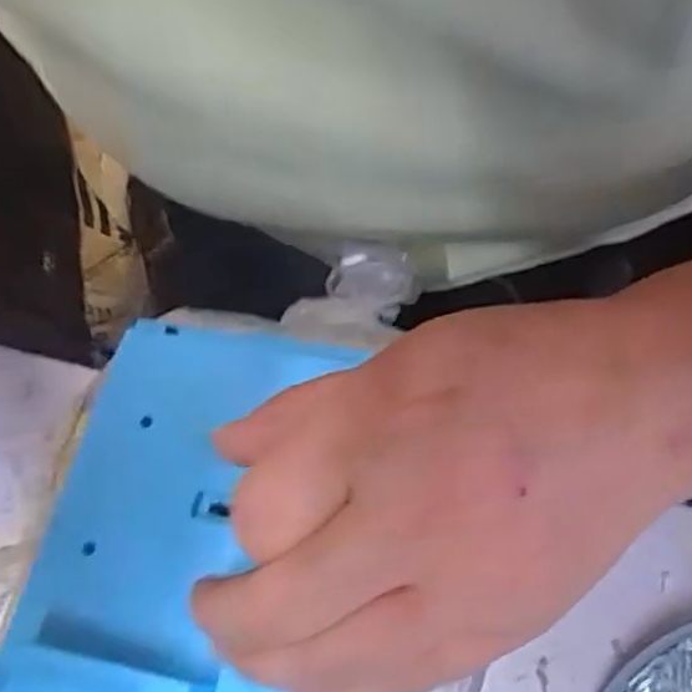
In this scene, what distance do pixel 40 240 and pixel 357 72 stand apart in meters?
0.651

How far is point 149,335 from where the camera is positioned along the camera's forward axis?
273 mm

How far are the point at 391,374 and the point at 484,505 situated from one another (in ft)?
0.114

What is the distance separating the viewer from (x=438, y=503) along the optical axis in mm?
148

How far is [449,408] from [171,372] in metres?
0.134

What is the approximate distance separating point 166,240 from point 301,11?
1.816 feet

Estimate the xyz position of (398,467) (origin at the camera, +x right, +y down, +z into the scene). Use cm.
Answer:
(1.1, 2.6, 14.9)

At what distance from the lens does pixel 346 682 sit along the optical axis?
0.162 m

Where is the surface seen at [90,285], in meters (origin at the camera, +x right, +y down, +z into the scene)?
(-0.244, -0.049, 0.759)

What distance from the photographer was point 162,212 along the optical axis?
0.731 metres

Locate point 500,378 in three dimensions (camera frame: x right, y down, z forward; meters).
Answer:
(0.035, 0.008, 0.160)

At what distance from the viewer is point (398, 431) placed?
15.0 cm

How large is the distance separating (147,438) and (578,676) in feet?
0.551

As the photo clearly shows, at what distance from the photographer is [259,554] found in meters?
0.162

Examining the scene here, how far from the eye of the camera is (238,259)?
74.0 centimetres

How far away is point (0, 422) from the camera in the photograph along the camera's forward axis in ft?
1.100

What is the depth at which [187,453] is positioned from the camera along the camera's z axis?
24.1 centimetres

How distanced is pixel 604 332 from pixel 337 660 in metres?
0.101
